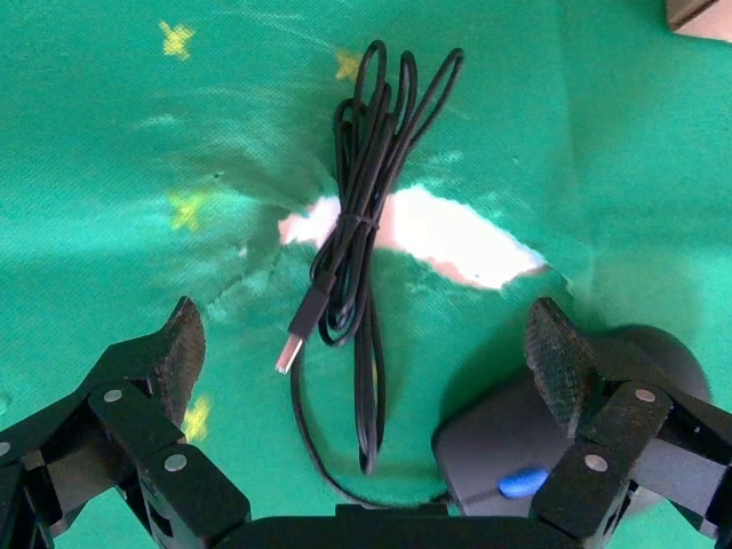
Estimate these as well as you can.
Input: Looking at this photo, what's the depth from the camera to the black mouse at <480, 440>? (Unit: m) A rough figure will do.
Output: Around 0.21 meters
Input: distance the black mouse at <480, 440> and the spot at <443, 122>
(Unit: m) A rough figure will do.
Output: Around 0.14 meters
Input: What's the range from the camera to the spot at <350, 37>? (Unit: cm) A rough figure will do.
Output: Around 22 centimeters
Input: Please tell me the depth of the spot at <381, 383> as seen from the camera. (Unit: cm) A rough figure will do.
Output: Around 21 centimeters
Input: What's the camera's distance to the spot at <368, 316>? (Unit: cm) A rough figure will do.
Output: Around 21 centimeters
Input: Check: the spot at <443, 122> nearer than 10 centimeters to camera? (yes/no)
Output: No
